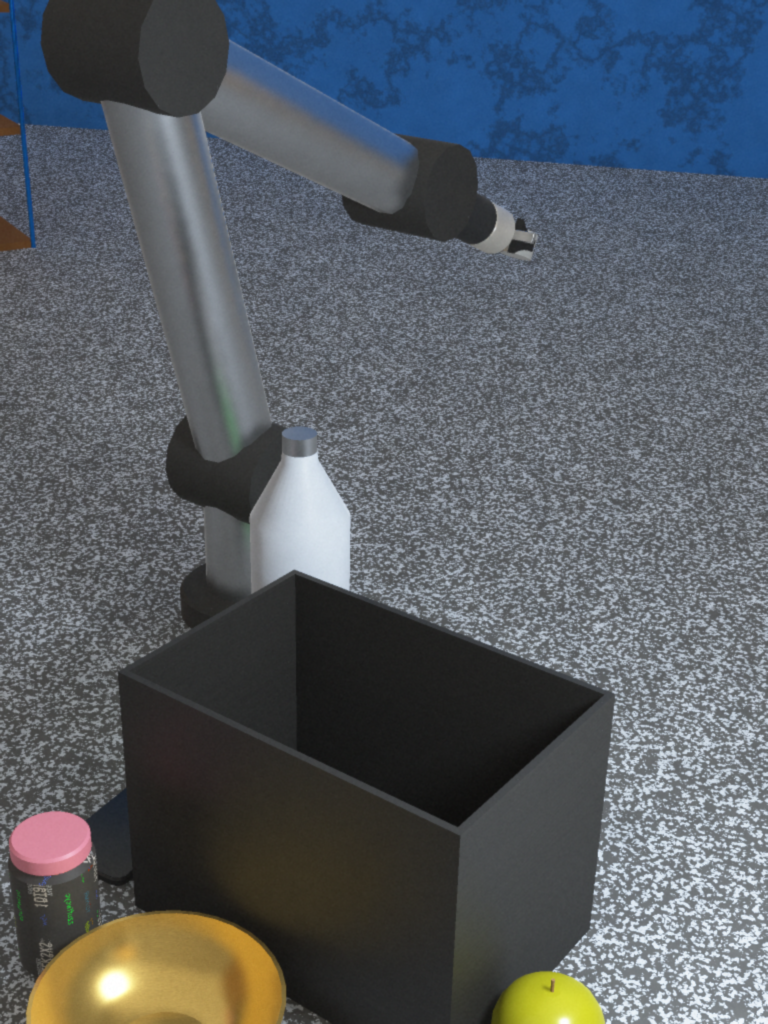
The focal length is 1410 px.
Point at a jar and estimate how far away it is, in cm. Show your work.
Location: (52, 885)
Edge pixels: (46, 813), (62, 948)
Size in the image = √((62 − 46)² + (948 − 813)²) = 136 px
Physical size ≈ 9.8 cm
Distance from the camera = focal length × physical size / size in the image = 1410 × 9.8 / 136 = 101.6 cm
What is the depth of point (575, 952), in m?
1.084
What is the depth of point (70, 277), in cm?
264.3
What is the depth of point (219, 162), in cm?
355.4
